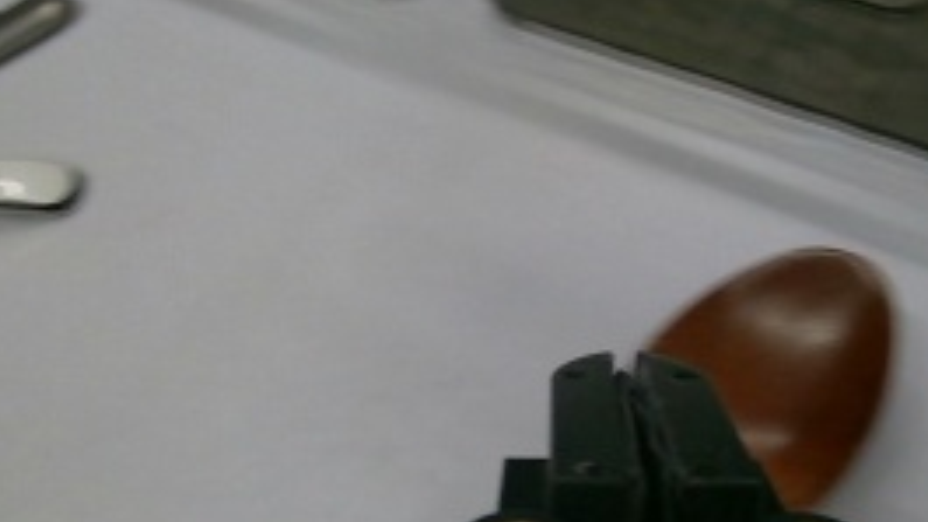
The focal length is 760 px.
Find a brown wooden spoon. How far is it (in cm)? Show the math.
Position in the image: (782, 359)
Endpoints: (735, 276), (869, 429)
Size in the image = sqrt((869 - 735)^2 + (429 - 276)^2) = 203 px
Real size: about 3.6 cm
Depth = focal length * real size / size in the image = 760 * 3.6 / 203 = 13.5 cm
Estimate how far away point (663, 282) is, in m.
0.16
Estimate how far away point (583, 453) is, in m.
0.08
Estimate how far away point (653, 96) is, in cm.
19.3
